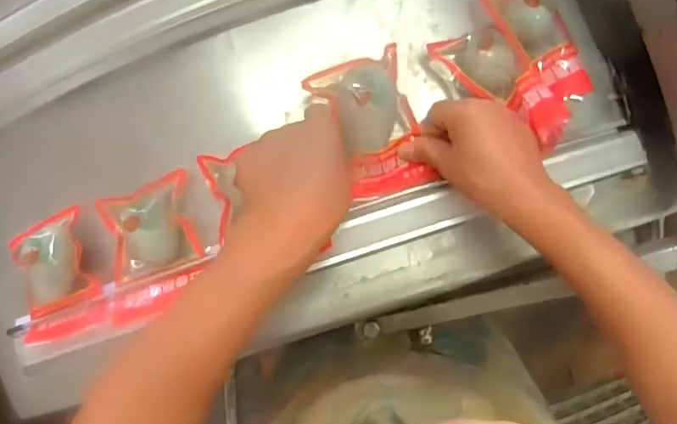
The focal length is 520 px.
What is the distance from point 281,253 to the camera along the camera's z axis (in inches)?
12.17

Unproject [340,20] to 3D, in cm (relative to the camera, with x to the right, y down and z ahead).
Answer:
(0.2, -16.9, 43.9)

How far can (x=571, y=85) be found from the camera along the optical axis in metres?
0.386

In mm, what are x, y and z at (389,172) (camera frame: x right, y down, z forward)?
(41, -32, 424)

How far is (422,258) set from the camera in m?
0.443

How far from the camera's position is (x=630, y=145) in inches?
16.29

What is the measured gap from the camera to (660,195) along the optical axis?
44.0 cm

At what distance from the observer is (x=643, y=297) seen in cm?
29.2

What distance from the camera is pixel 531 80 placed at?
0.370m

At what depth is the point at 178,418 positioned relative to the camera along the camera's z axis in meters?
0.260

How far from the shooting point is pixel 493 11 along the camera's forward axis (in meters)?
0.421
